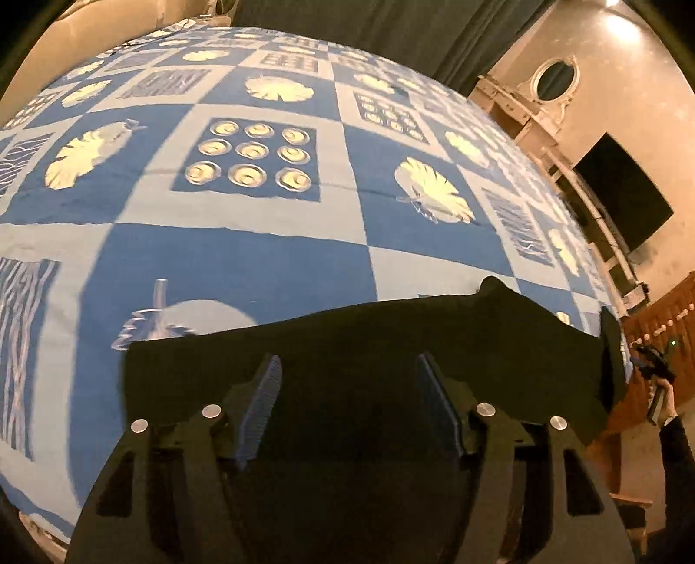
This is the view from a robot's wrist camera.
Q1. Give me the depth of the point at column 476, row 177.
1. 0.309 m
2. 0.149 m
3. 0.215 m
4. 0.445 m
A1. 4. 0.445 m

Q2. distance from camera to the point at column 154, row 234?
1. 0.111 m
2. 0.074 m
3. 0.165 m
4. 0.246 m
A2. 3. 0.165 m

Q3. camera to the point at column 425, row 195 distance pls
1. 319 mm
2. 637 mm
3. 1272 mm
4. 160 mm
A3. 1. 319 mm

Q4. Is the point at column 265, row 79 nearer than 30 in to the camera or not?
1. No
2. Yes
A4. 2. Yes

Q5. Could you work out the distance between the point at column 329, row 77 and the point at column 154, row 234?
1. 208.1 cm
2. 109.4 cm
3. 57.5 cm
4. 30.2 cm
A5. 3. 57.5 cm

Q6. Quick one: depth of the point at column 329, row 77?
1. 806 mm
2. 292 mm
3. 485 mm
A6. 3. 485 mm

